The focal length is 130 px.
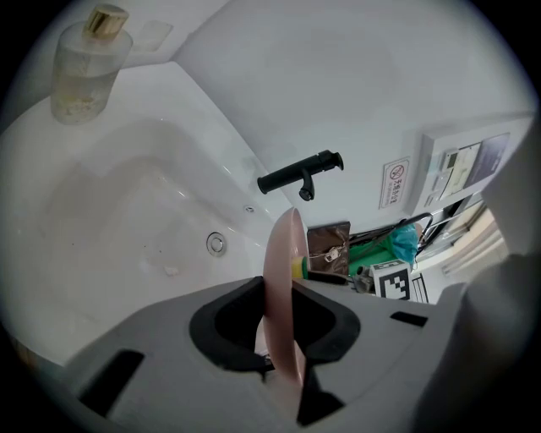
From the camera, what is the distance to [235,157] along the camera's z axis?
0.25 m

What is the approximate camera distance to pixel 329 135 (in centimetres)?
28.9

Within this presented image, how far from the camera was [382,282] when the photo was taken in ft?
0.46

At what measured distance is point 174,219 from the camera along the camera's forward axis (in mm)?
216

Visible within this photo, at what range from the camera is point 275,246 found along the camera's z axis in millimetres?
104

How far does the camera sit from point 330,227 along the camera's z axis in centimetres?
58.1

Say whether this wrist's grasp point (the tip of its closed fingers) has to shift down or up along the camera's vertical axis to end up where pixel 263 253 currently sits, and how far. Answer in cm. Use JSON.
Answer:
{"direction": "down", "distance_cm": 8.0}

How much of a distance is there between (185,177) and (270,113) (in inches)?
9.38

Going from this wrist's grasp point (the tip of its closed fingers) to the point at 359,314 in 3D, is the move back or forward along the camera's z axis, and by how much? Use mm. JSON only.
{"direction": "back", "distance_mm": 63}

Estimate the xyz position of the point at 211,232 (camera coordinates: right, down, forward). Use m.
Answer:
(-0.146, 0.043, 0.297)

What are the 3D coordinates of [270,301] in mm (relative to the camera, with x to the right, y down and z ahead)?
(-1, 70, 93)

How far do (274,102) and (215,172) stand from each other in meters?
0.21

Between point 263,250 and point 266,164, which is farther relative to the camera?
point 263,250

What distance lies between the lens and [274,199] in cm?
36.6

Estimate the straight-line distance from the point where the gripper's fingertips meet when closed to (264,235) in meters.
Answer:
0.28

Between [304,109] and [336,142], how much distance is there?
0.411 feet

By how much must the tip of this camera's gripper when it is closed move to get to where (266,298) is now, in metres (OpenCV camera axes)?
(-0.012, 0.016, -0.015)

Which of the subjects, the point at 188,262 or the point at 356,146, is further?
the point at 356,146

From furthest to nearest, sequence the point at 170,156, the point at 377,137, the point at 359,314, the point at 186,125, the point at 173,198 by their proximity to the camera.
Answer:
the point at 377,137 → the point at 173,198 → the point at 170,156 → the point at 186,125 → the point at 359,314

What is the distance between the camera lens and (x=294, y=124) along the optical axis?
27.5 centimetres

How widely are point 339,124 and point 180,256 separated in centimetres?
47.1

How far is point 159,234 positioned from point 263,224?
0.24 metres

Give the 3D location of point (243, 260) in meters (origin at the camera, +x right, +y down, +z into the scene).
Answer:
(-0.083, 0.134, 0.362)

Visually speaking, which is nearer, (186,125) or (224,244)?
(186,125)

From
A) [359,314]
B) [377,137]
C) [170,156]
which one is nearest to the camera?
[359,314]

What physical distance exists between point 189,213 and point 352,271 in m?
0.85

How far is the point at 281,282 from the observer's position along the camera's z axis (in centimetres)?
9.1
